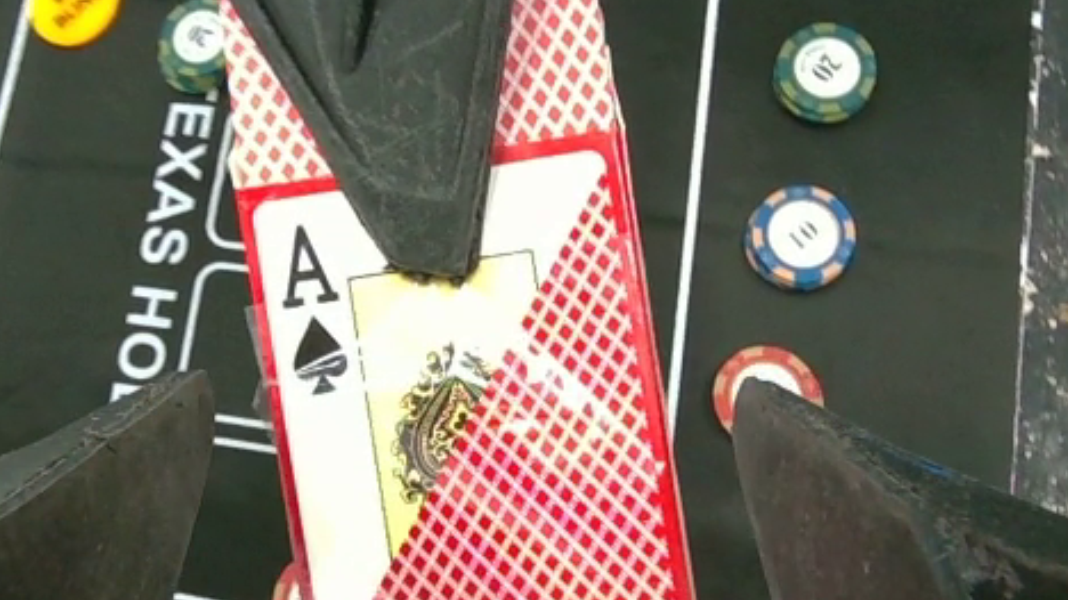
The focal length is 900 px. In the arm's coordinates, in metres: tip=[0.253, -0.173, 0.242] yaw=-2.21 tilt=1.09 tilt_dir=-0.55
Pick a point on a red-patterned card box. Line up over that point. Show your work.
Red-patterned card box: at (500, 489)
Going straight down, the gripper lands at: (471, 398)
Offset right in the picture ≈ 0.006 m
Offset up in the picture ≈ -0.014 m
Picture right, in the arm's axes = (cos(yaw), sin(yaw)) = (cos(-2.21), sin(-2.21)) = (-0.597, -0.803)
Picture up, in the arm's axes = (-sin(yaw), cos(yaw)) = (0.803, -0.597)
Move = offset right × picture right + offset up × picture up = 0.006 × (-0.597, -0.803) + (-0.014) × (0.803, -0.597) = (-0.015, 0.004) m
Goal = tip + move = (0.253, -0.173) + (-0.015, 0.004) = (0.238, -0.169) m
Length of the move = √((-0.015)² + 0.004²) = 0.016 m
Lined up already (within 0.02 m)? 0.016 < 0.02, so yes
